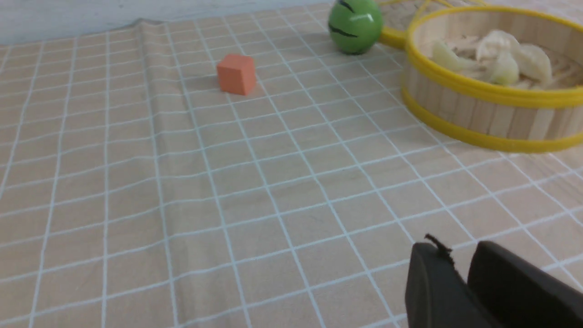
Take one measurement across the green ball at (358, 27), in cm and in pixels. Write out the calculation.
Actual size ≈ 7.3 cm
Edge pixels: (328, 27), (382, 27)
Size in the image = 382 - 328 = 54 px
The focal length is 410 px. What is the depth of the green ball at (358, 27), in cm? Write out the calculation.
Depth = focal length · actual size / size in the image = 410 · 7.3 / 54 = 55.4 cm
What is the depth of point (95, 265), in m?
0.328
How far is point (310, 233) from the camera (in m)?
0.347
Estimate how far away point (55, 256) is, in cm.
33.5
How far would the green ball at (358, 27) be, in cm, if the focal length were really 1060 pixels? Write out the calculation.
Depth = focal length · actual size / size in the image = 1060 · 7.3 / 54 = 143.3 cm
